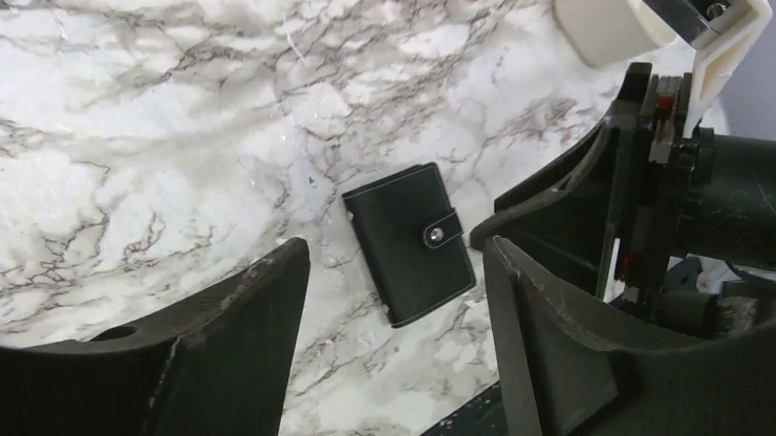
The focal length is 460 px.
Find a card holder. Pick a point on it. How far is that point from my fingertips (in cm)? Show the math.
Where the fingertips would meet: at (398, 247), depth: about 14.9 cm
Card holder: at (405, 221), depth: about 33.3 cm
Forward = object depth - fingertip depth = 33.3 - 14.9 = 18.4 cm
Right of the fingertips: about -0.4 cm
Down from the fingertips: about 0.4 cm
Straight-line distance = sqrt(forward^2 + right^2 + down^2) = sqrt(18.4^2 + (-0.4)^2 + 0.4^2) = 18.4 cm
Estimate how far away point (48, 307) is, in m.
0.237
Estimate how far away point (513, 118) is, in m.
0.418
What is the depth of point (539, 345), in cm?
8.9
